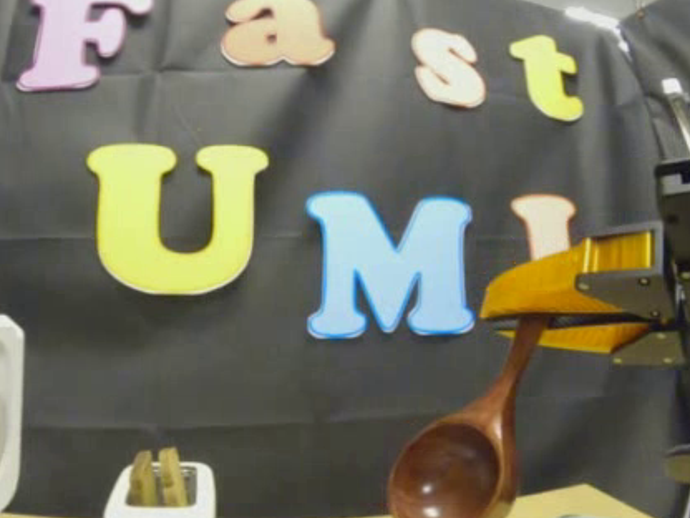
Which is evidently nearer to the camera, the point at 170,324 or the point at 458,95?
the point at 170,324

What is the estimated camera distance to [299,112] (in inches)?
41.41

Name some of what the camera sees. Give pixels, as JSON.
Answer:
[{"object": "wooden spoon", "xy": [458, 474]}]

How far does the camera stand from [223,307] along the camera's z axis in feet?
3.150

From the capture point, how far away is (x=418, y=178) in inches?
42.58

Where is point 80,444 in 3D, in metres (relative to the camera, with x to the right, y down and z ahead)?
(-0.482, 0.394, 0.839)

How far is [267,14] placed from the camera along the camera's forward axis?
42.75 inches

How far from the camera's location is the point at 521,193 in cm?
112.3

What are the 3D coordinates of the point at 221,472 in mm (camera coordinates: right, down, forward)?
(-221, 464, 916)

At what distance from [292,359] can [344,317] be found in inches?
5.24

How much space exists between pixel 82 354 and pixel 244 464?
15.53 inches

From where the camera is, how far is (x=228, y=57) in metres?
1.039

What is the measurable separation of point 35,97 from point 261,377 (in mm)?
799

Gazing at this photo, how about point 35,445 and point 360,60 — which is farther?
point 360,60

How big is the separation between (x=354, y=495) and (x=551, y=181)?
873mm

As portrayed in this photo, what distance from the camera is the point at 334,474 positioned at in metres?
0.969

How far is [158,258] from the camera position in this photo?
933 millimetres
